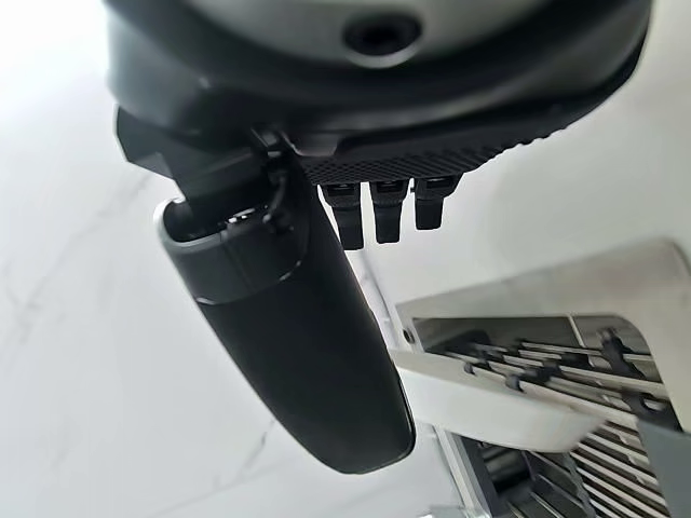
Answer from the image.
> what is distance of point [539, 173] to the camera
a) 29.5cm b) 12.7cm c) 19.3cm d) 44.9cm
b)
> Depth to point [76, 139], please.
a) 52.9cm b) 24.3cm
a)
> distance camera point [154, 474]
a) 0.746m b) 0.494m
b)
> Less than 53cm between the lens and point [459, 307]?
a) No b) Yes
b)
